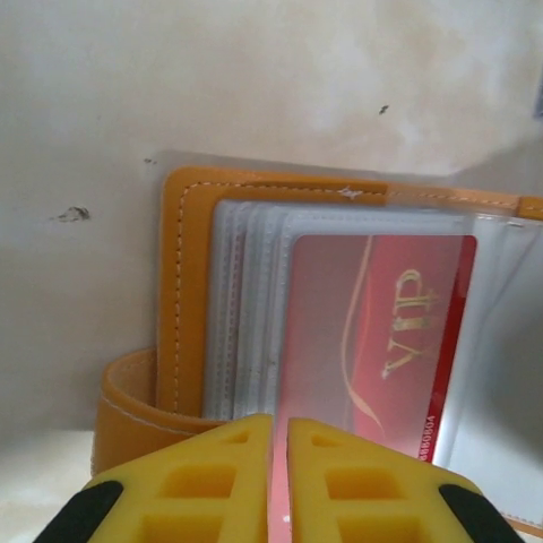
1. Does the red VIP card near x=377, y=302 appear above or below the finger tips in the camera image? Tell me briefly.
In the camera image, the red VIP card near x=377, y=302 is above the finger tips.
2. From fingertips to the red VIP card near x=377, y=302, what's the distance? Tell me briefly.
Measured at the fingertips, my distance to the red VIP card near x=377, y=302 is 39 millimetres.
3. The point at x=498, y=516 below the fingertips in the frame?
Yes.
